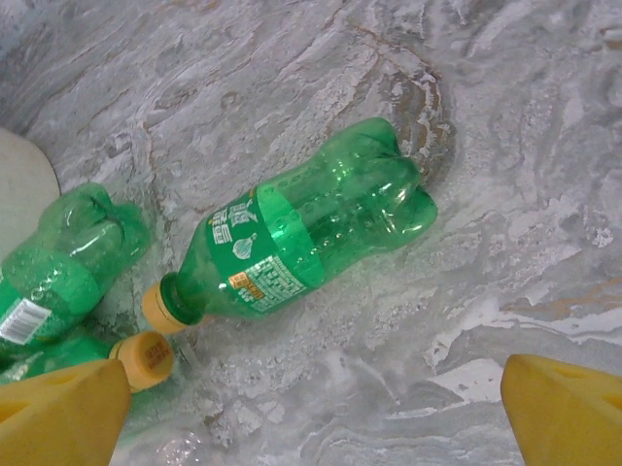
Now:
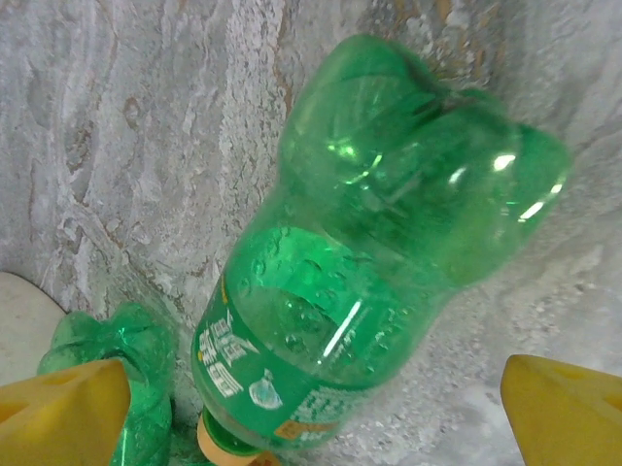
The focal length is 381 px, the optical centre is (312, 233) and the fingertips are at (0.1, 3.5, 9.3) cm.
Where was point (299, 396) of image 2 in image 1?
[261, 256]
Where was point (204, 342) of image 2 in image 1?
[219, 215]
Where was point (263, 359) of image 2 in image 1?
[257, 226]
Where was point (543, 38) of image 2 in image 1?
[453, 178]
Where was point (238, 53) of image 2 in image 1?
[314, 107]
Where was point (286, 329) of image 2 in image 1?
[281, 214]
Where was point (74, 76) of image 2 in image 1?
[205, 61]
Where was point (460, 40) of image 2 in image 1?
[421, 160]
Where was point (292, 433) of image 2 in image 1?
[237, 284]
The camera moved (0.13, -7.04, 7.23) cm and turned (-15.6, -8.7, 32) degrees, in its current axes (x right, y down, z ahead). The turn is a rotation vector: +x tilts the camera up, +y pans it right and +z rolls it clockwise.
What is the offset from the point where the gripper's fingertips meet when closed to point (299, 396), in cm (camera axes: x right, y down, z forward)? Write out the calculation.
In image 1: (261, 256)
Lens distortion: small
With the camera's turn undone = (261, 256) rotated by (15.6, 8.7, -32) degrees = (308, 164)
Parallax in y = 164 - 396 = -232 px
Pixels from centre = 164 - 233 = -69 px
Depth = (focal length * move down - pixels from centre * move ahead) / parallax = (381 * (-7.04) - (-69) * 7.23) / (-232) = (-2682.24 - (-498.87)) / (-232) = -2183.37 / (-232) = 9.4 cm
Right of the camera = (x - centre x) * depth / focal length = (299 - 312) * 9.4 / 381 = -0.3 cm
Down from the camera = (y - centre y) * depth / focal length = (396 - 233) * 9.4 / 381 = 4.0 cm
Offset = (right, down, depth) - fingertips = (-0.3, 4.0, 9.4) - (0.1, 3.5, 9.3) = (-0.4, 0.5, 0.1) cm
Between the fingers? yes
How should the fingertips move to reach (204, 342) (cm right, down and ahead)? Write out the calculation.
In image 1: (219, 215)
Lens distortion: small
With the camera's turn undone = (219, 215) rotated by (15.6, 8.7, -32) degrees = (250, 152)
Parallax in y = 152 - 342 = -190 px
Pixels from centre = 152 - 233 = -81 px
Depth = (focal length * move down - pixels from centre * move ahead) / parallax = (381 * (-7.04) - (-81) * 7.23) / (-190) = (-2682.24 - (-585.63)) / (-190) = -2096.61 / (-190) = 11.0 cm
Right of the camera = (x - centre x) * depth / focal length = (204 - 312) * 11.0 / 381 = -3.1 cm
Down from the camera = (y - centre y) * depth / focal length = (342 - 233) * 11.0 / 381 = 3.1 cm
Offset = (right, down, depth) - fingertips = (-3.1, 3.1, 11.0) - (0.1, 3.5, 9.3) = (-3.2, -0.4, 1.7) cm
Between the fingers? no
